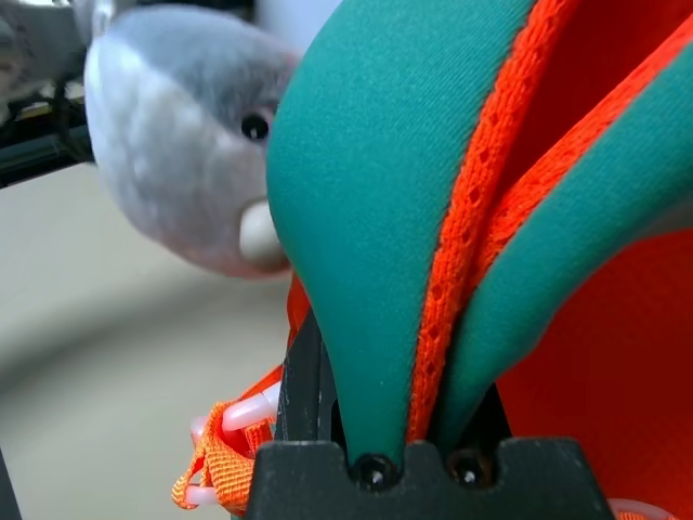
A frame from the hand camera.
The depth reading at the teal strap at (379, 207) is 2.5 inches.
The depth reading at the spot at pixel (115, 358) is 13.1 inches.
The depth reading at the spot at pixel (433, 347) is 2.6 inches.
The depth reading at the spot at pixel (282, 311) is 14.0 inches.
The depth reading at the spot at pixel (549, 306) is 2.3 inches.
